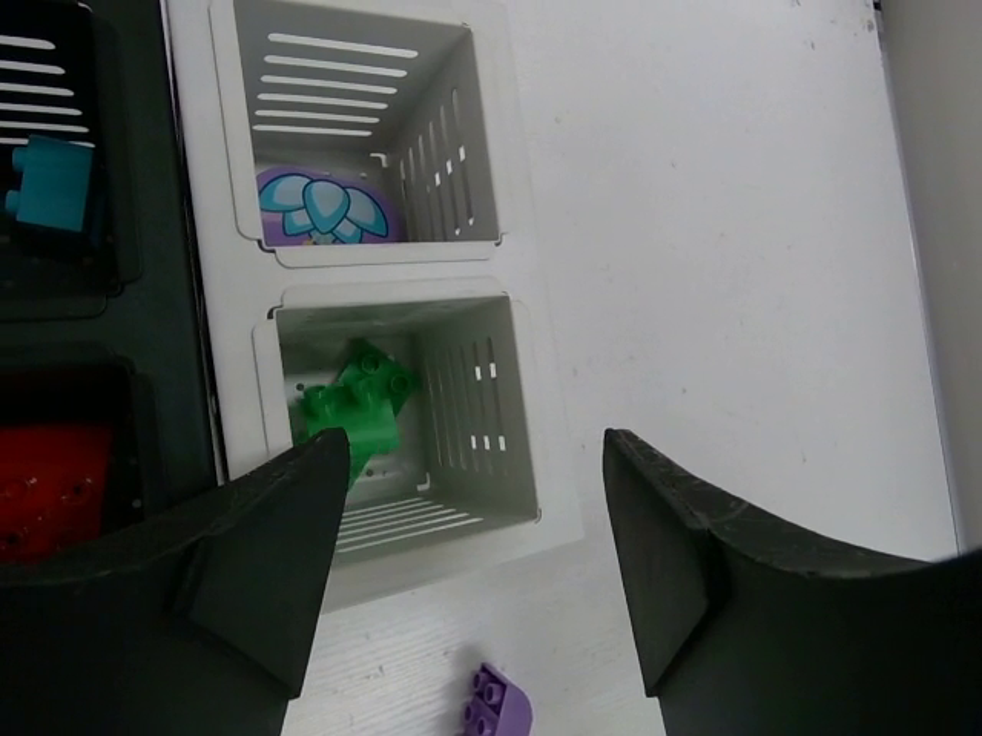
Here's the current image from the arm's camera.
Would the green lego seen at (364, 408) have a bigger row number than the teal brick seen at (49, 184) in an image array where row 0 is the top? Yes.
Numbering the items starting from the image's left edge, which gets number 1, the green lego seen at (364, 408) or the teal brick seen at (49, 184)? The teal brick.
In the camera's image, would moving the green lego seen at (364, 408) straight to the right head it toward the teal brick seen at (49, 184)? No.
